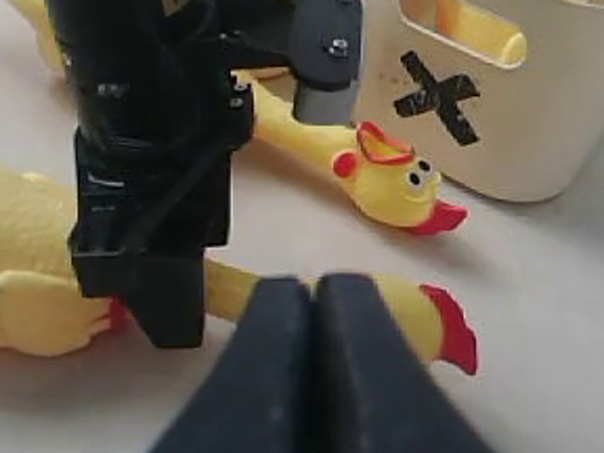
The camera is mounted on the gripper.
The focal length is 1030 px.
[INFO] sensor-to-surface at (x=504, y=116) distance: 0.560 m
[INFO] camera depth of the surface at (x=204, y=294): 0.440 m
[INFO] the surface at (x=324, y=76) depth estimate: 0.369 m
[INFO] the surface at (x=594, y=443) camera depth: 0.487 m
[INFO] the surface at (x=17, y=135) to the surface at (x=554, y=422) depth separation: 0.087 m
[INFO] measured depth of the surface at (x=487, y=433): 0.481 m
